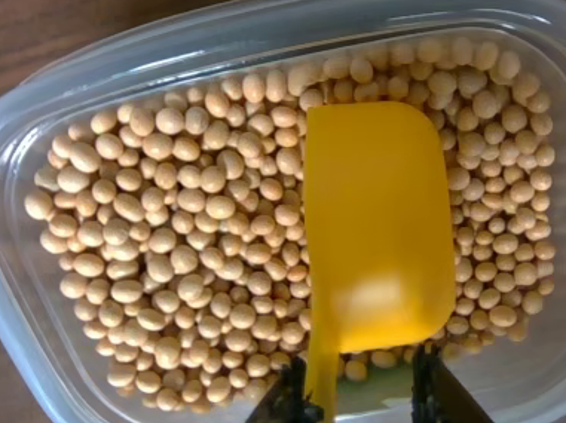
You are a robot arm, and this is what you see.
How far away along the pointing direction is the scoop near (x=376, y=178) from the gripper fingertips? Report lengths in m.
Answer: roughly 0.027 metres
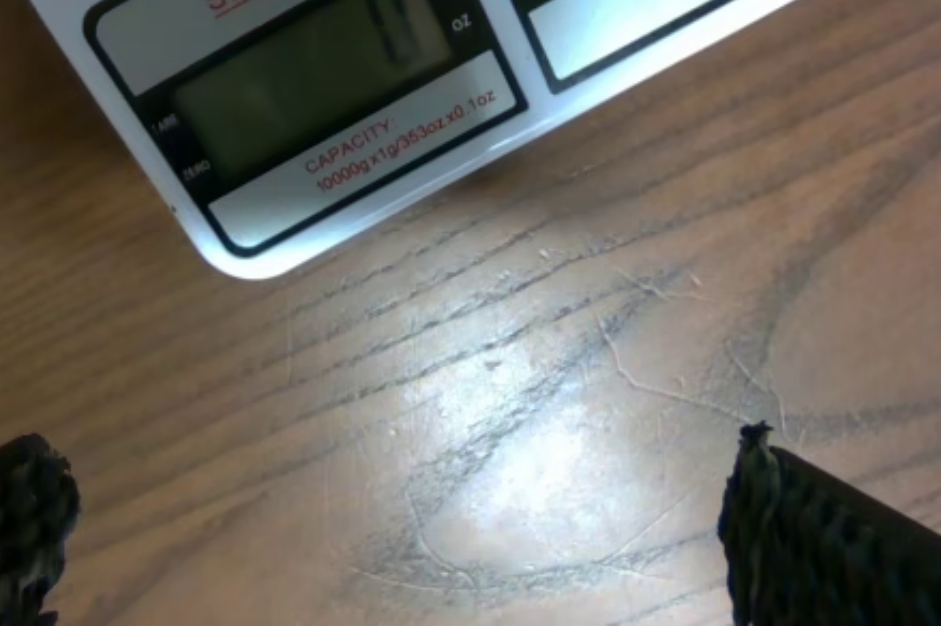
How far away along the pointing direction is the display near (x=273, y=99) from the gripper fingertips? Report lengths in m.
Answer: roughly 0.063 metres
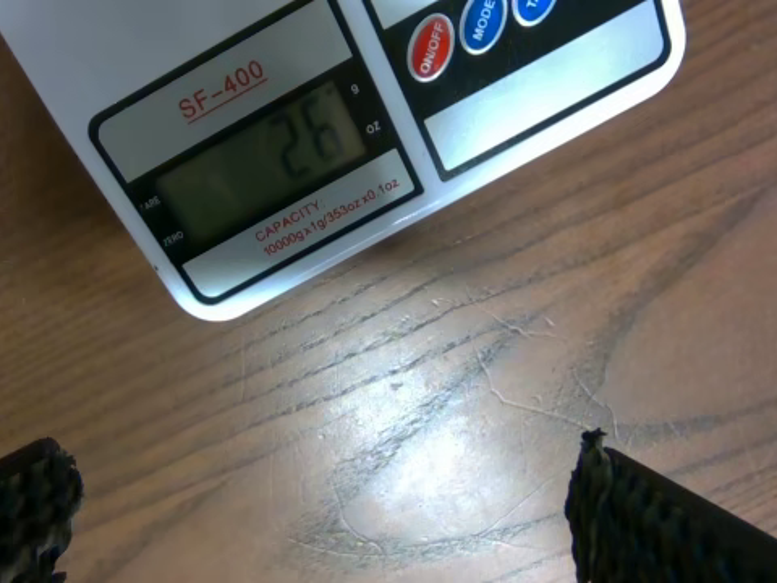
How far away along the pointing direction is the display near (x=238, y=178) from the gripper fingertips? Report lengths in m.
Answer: roughly 0.064 metres
